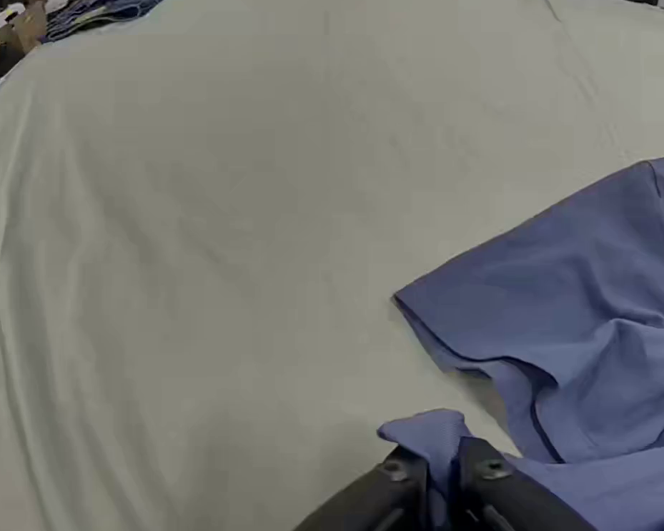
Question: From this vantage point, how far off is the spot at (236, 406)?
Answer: 0.196 m from the camera.

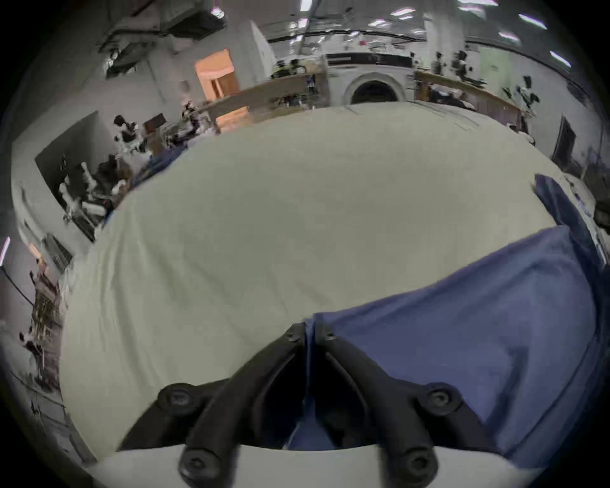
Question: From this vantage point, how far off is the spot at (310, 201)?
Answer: 0.214 m from the camera.

